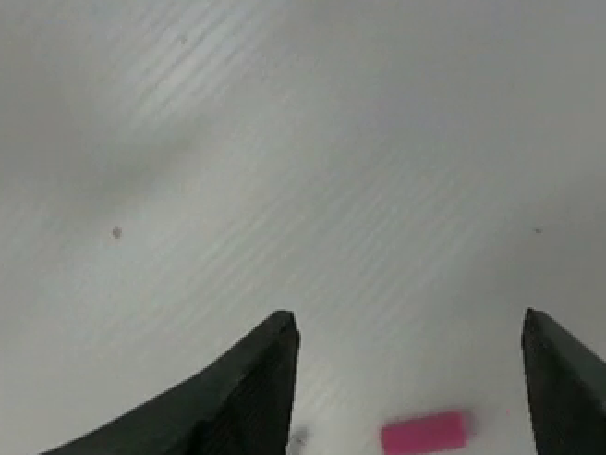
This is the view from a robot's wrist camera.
- 3D dist point (x=233, y=235) to point (x=496, y=178): 9.3cm
- point (x=307, y=176) observed depth: 25.2cm
- point (x=327, y=452) z distance from camera: 26.2cm
- point (x=496, y=178) depth estimate: 24.4cm
- 3D distance between point (x=230, y=106) and point (x=117, y=21): 4.7cm
